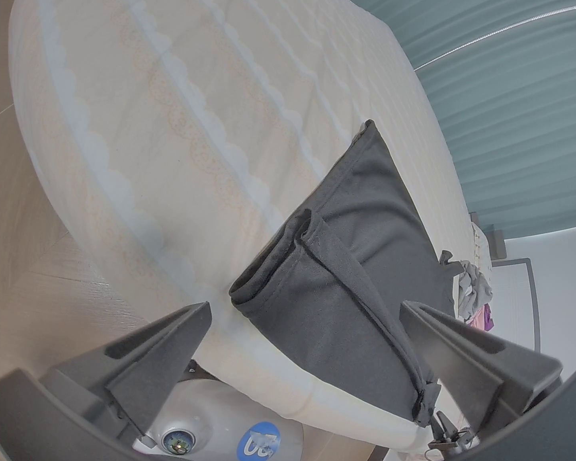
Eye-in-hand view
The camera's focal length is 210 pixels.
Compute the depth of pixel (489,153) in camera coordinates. About 106.7 centimeters
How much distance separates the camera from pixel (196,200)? About 12.6 centimeters
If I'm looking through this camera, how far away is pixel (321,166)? About 20.3 centimeters
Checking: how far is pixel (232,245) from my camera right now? About 13.9 centimeters
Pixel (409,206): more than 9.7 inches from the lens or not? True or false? True
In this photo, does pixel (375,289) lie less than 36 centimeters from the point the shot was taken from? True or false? True
